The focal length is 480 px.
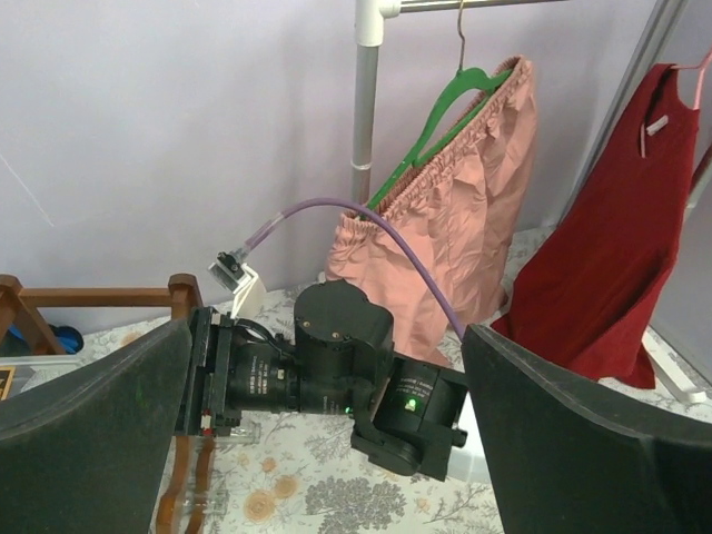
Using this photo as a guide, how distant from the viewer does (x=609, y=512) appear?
73 mm

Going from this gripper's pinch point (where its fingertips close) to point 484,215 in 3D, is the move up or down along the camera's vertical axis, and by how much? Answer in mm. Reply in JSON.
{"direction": "up", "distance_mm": 88}

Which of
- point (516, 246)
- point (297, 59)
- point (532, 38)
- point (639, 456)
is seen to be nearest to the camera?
point (639, 456)

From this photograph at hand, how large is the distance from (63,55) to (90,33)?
0.039 metres

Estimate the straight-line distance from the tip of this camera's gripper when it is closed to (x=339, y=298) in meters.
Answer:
0.197

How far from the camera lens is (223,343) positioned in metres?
0.374

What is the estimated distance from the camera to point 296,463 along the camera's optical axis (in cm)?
65.9

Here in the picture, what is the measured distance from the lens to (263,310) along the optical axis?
0.854 metres

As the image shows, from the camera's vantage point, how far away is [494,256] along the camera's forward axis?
2.697 ft

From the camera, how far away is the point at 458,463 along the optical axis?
352 millimetres

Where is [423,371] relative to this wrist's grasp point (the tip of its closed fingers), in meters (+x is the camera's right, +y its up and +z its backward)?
(0.062, -0.062, -0.233)

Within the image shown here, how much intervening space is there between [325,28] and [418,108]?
20.1 cm

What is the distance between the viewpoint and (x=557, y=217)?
1070 mm

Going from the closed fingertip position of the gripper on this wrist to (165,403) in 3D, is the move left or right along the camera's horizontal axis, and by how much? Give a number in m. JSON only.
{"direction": "left", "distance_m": 0.042}

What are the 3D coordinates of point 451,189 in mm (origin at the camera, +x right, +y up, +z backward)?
(109, 89, -559)

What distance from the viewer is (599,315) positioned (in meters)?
0.579

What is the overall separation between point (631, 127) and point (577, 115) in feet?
0.669

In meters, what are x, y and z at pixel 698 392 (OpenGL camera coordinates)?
(0.525, -0.193, -0.749)

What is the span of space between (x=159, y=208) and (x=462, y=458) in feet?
1.790

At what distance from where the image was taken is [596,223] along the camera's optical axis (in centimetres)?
69.8

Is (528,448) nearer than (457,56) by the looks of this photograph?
Yes

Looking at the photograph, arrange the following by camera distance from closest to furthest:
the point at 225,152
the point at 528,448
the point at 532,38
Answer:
the point at 528,448 → the point at 225,152 → the point at 532,38

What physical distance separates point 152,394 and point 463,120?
0.496m

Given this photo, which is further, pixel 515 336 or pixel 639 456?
pixel 515 336

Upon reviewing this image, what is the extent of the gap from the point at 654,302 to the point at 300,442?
0.480 meters

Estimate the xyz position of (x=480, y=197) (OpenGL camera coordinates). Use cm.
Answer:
(15.6, 8.8, -61.3)

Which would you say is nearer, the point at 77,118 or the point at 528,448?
the point at 528,448
